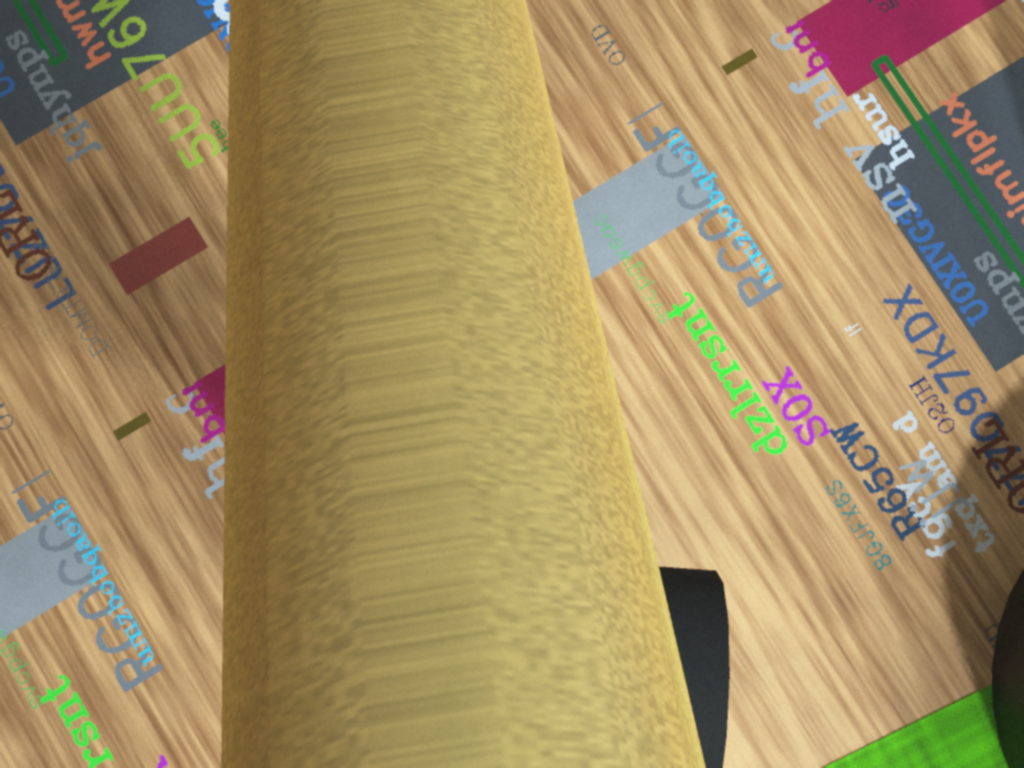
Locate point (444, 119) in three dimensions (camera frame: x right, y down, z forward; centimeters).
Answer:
(-0.9, -3.4, 18.0)

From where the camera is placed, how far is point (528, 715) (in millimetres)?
124

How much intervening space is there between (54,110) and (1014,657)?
42.3 centimetres

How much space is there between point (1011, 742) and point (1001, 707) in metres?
0.01

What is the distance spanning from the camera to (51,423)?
1.797 ft

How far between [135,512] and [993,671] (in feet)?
1.08

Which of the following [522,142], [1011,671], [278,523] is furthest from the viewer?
[1011,671]

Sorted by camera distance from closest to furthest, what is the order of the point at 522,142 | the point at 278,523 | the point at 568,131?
1. the point at 278,523
2. the point at 522,142
3. the point at 568,131

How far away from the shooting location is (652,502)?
1.784ft

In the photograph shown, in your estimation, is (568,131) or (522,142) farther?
(568,131)

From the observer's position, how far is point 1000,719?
525mm

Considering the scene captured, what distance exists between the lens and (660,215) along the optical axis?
22.05 inches

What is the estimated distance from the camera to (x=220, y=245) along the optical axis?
558 millimetres

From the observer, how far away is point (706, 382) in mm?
551

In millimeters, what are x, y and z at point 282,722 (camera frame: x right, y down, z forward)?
(-21, 31, 130)

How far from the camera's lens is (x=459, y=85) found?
0.19 m

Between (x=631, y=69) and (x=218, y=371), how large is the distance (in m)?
0.20

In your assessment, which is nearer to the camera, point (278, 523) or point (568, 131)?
point (278, 523)

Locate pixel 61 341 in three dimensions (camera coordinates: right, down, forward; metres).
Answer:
(-0.176, -0.017, 0.552)

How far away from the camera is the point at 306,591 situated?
0.450 ft

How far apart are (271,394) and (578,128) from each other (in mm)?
425

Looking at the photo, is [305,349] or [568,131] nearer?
[305,349]

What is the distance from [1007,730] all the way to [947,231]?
19.2 cm
